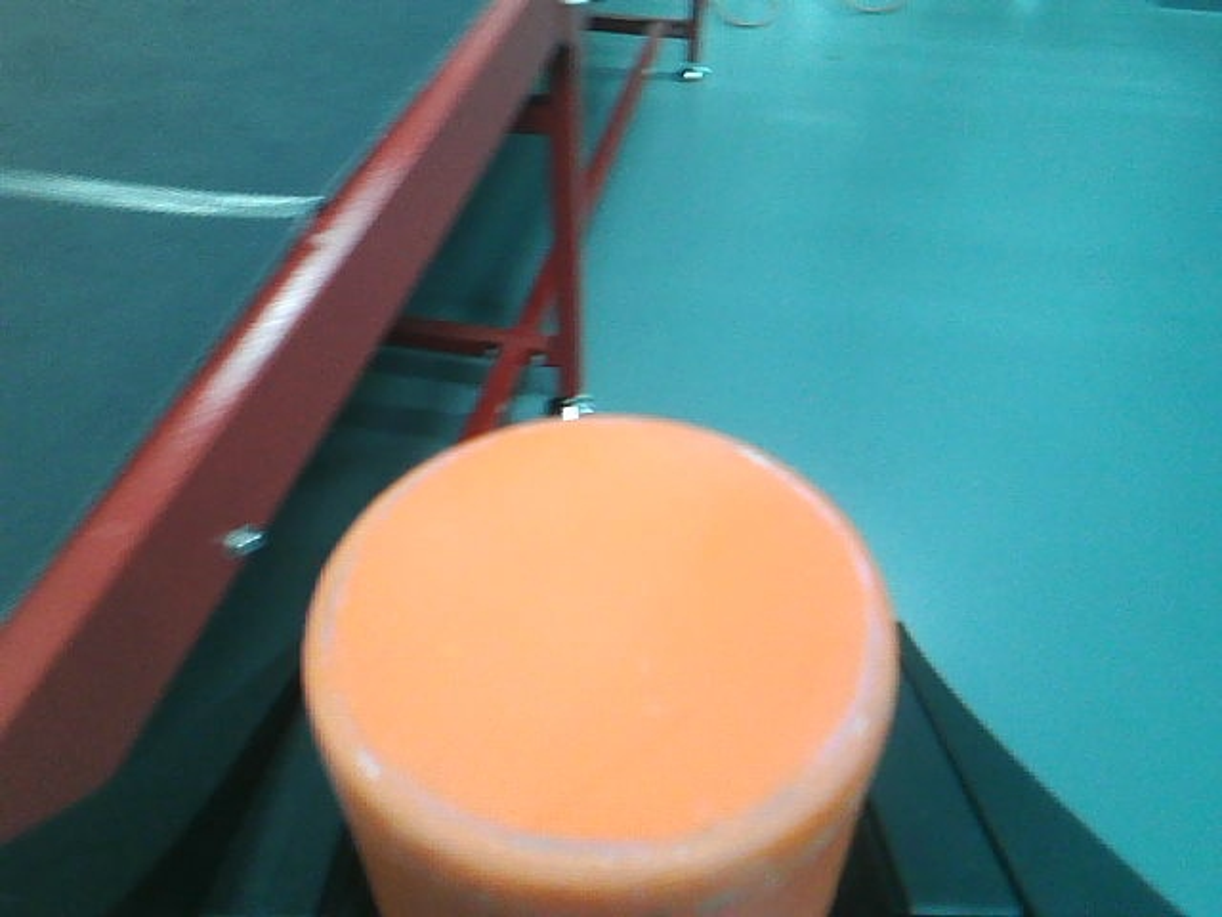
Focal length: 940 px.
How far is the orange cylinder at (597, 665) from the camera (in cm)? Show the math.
Real size ~ 5.1 cm
Edges: (302, 665), (896, 665)
Size in the image = 896 - 302 = 594 px
Distance = focal length * real size / size in the image = 940 * 5.1 / 594 = 8.1 cm
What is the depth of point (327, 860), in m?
0.08
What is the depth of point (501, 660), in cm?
8.0
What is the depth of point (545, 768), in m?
0.07
